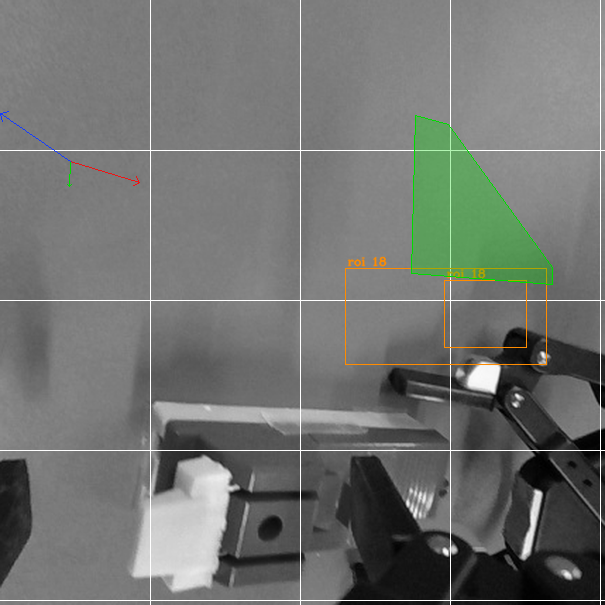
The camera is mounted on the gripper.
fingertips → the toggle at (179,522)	1.5 centimetres.
